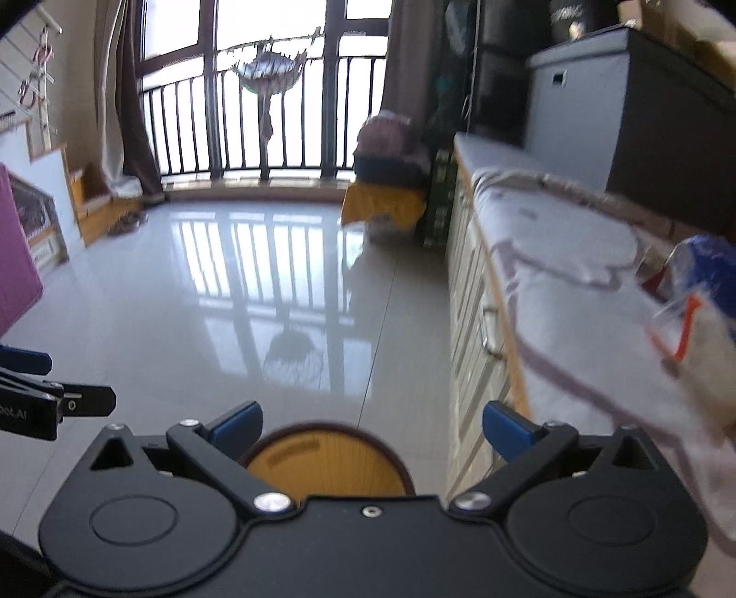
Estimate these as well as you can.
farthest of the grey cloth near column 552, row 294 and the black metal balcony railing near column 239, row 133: the black metal balcony railing
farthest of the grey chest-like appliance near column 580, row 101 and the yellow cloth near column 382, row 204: the yellow cloth
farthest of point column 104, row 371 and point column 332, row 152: point column 332, row 152
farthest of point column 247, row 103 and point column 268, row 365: point column 247, row 103
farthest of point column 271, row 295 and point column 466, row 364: point column 271, row 295
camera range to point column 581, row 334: 20.5 cm
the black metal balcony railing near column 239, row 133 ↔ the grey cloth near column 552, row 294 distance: 221.8 cm
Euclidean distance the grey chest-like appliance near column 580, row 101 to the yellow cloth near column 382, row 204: 91.8 cm
